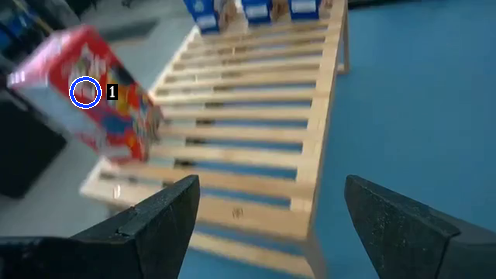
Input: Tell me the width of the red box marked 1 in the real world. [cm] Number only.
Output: 8.3
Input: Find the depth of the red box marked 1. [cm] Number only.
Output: 21.2
